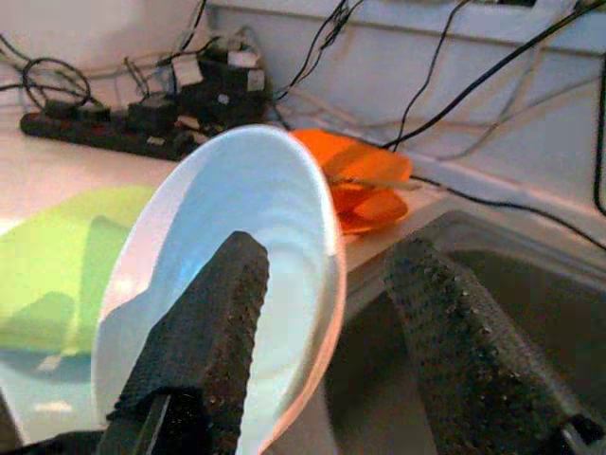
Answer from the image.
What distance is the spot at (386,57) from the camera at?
56.4 centimetres
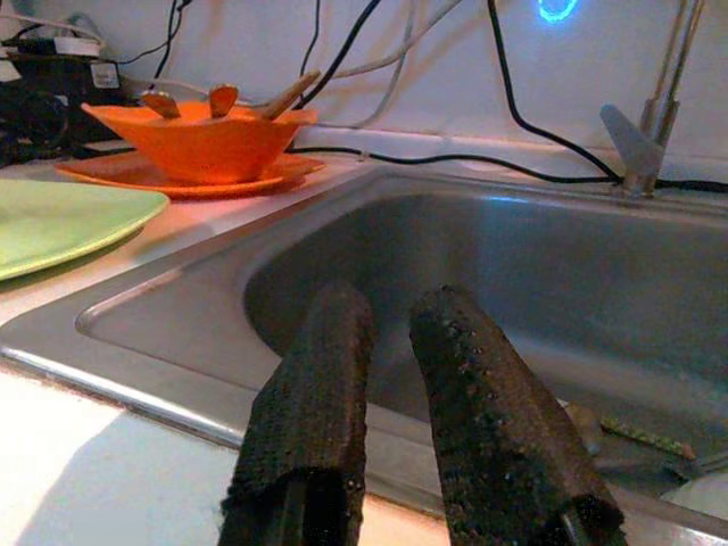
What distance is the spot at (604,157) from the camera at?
47.7 centimetres
